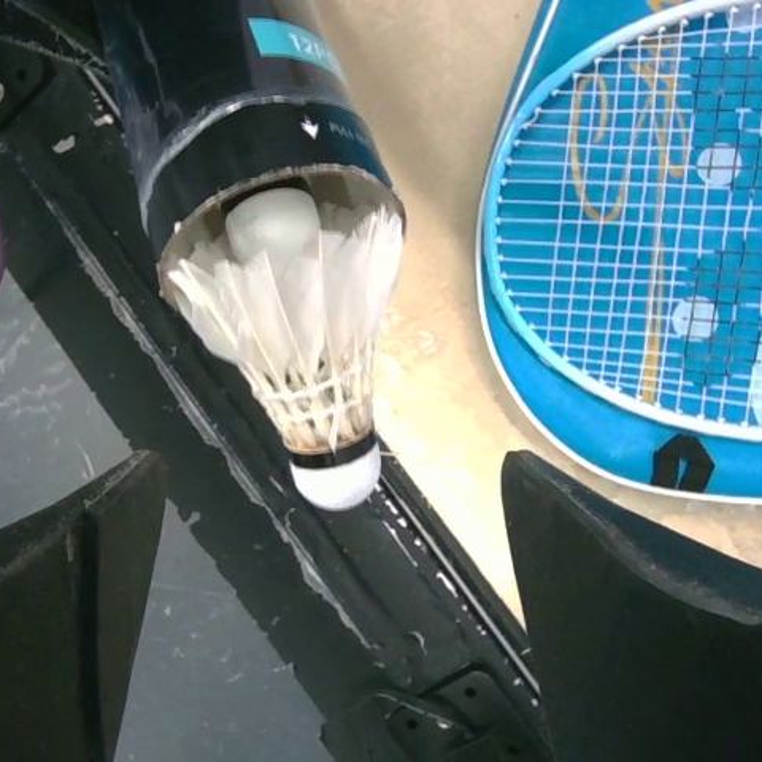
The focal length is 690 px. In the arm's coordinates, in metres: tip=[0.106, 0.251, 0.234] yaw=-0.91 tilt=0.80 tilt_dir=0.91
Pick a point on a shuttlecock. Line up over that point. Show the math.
Shuttlecock: pixel (283, 286)
Going straight down, the gripper lands at: (371, 428)
Gap right in the picture ≈ -0.013 m
Gap up in the picture ≈ 0.038 m
Picture right, in the arm's axes = (cos(yaw), sin(yaw)) = (cos(-0.91), sin(-0.91)) = (0.614, -0.790)
Picture up, in the arm's axes = (-sin(yaw), cos(yaw)) = (0.790, 0.614)
Move = gap right × picture right + gap up × picture up = -0.013 × (0.614, -0.790) + 0.038 × (0.790, 0.614) = (0.022, 0.034) m
Target = tip + move = (0.106, 0.251) + (0.022, 0.034) = (0.128, 0.285) m
Distance to move = √(0.022² + 0.034²) = 0.040 m
Lined up already (within 0.02 m)? 0.040 ≥ 0.02, so no
